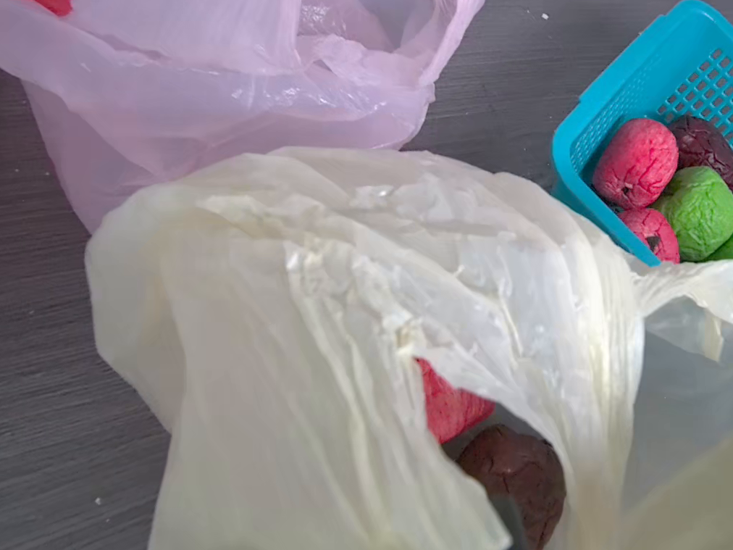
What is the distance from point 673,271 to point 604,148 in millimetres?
303

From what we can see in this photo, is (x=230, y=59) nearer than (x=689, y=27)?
Yes

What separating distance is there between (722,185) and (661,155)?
55 mm

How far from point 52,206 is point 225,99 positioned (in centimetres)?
18.1

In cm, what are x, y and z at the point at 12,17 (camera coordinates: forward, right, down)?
(21.6, -13.1, -9.3)

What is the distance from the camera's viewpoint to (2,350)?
31.5cm

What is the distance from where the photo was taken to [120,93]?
0.740ft

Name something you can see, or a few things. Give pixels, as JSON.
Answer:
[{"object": "yellow bag", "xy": [368, 301]}]

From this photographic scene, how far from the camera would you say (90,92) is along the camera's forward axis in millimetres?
229

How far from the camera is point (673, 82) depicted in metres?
0.41

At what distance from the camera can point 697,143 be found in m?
0.38

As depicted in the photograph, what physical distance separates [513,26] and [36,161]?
408 mm

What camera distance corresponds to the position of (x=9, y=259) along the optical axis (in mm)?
331

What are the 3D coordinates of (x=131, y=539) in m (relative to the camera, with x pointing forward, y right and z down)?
(0.293, -0.118, 0.130)

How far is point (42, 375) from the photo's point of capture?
314mm

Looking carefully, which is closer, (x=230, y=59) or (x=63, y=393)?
(x=230, y=59)

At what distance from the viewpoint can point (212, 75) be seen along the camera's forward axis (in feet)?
0.71

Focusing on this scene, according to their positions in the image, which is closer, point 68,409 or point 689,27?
point 68,409
